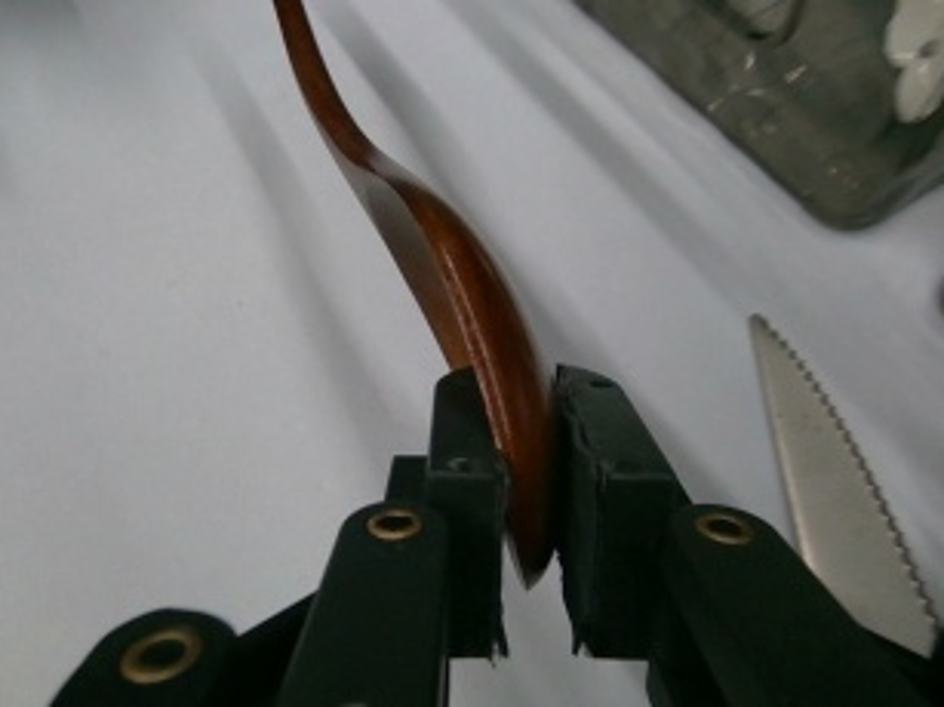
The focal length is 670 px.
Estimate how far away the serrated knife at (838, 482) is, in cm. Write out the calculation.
True size ~ 1.8 cm
Edges: (787, 507), (868, 469)
Apparent size = sqrt((868 - 787)**2 + (507 - 469)**2) = 89 px
Distance from the camera = focal length * true size / apparent size = 670 * 1.8 / 89 = 13.6 cm
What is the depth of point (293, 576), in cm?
13.9
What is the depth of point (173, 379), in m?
0.165
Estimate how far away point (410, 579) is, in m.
0.061
